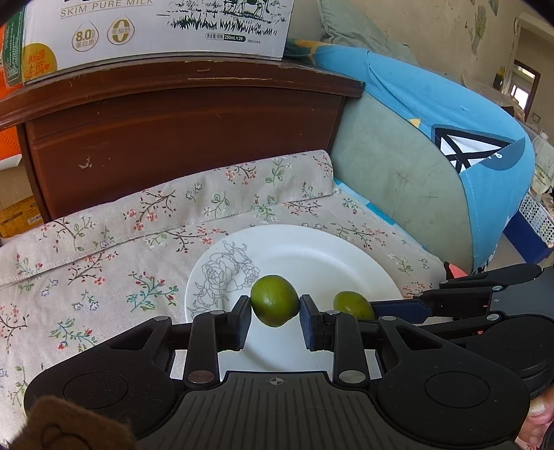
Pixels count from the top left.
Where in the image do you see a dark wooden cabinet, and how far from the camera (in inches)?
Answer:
180,138, 10 in
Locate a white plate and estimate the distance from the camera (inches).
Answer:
311,256, 11 in
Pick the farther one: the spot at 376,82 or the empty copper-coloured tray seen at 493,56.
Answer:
not in view
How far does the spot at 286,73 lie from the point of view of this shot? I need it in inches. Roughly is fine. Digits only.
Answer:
10
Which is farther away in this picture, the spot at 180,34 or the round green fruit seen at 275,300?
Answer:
spot at 180,34
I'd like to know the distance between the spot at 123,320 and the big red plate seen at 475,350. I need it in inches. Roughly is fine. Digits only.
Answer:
no big red plate in this image
